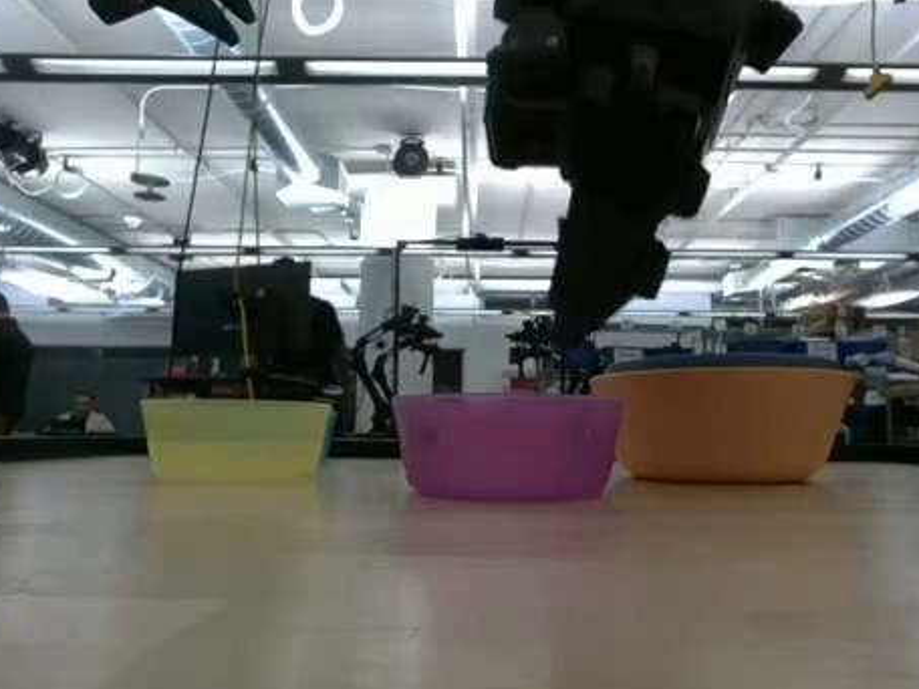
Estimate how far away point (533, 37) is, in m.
0.297
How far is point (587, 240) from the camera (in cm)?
27.0
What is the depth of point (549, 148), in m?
0.334
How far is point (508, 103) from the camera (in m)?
0.307
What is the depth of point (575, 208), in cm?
27.2
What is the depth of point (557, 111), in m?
0.310
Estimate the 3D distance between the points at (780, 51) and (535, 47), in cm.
14.8
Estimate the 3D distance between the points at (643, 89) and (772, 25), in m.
0.141
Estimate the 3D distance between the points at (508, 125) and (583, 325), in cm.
10.6
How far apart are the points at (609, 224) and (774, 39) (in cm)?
16.8
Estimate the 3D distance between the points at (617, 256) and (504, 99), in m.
0.100
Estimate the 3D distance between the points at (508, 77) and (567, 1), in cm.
6.1
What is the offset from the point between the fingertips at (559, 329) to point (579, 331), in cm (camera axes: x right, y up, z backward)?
1.1, 0.0, -1.6
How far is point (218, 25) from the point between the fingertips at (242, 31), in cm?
2.1
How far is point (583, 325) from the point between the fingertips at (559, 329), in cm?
2.1
